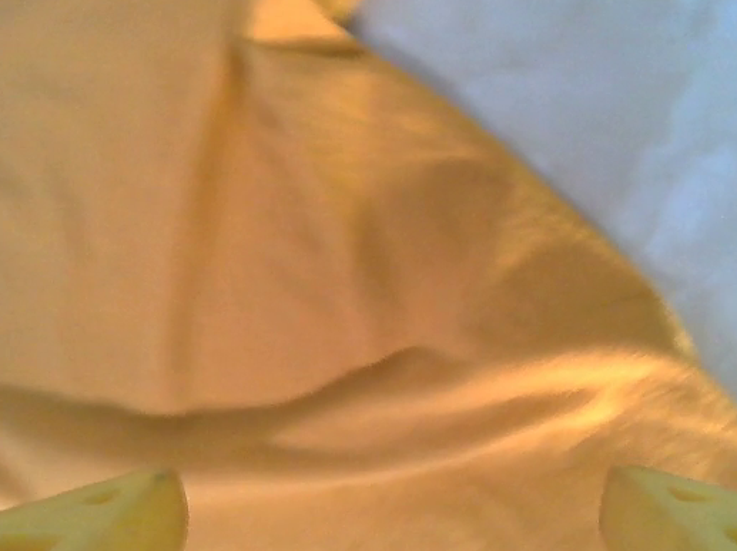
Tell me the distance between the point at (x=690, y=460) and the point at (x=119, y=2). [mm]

275 mm.

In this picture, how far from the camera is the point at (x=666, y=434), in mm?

136 mm.

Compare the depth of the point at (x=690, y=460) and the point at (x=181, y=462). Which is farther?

The point at (x=181, y=462).

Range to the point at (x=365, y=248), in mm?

182 mm.

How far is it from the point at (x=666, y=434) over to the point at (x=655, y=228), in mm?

52 mm.

